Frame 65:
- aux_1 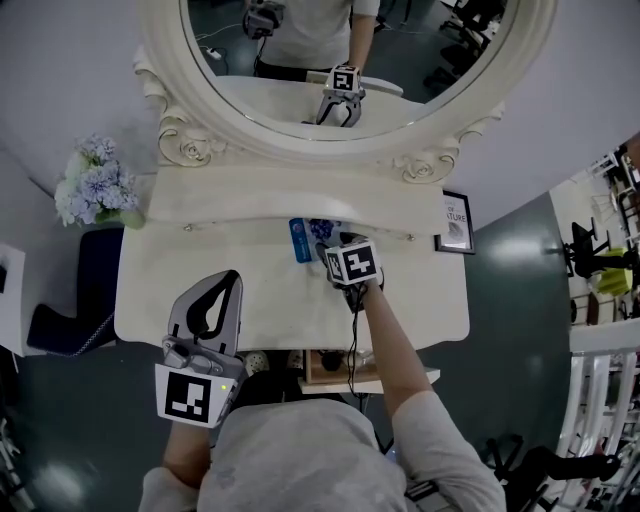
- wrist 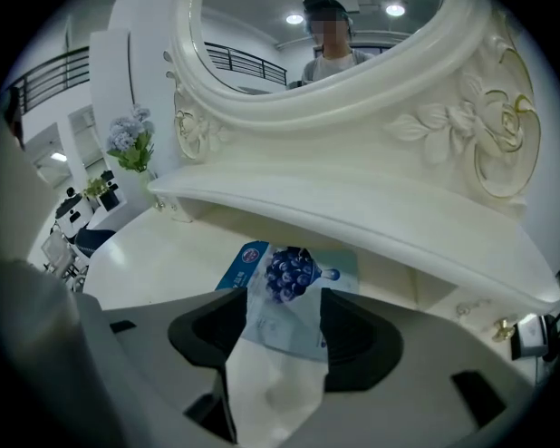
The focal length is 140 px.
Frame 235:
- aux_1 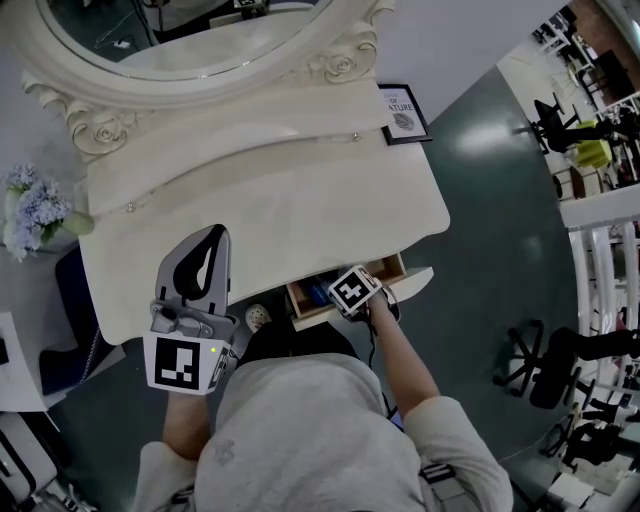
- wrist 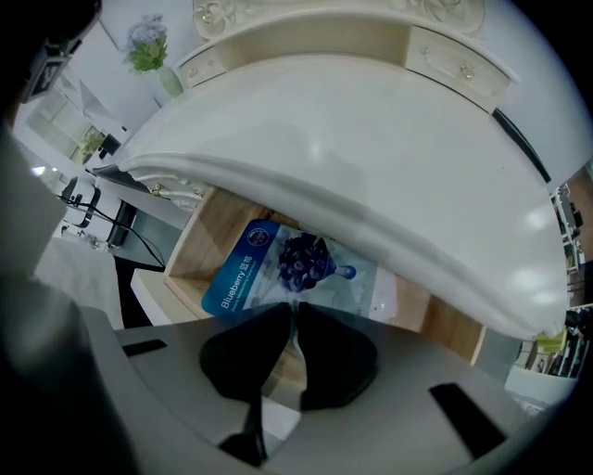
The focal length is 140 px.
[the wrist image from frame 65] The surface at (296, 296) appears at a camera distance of 13.2 cm.
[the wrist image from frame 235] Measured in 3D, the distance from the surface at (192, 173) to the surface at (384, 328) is 15.8 cm.
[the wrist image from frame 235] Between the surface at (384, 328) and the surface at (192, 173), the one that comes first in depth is the surface at (384, 328).
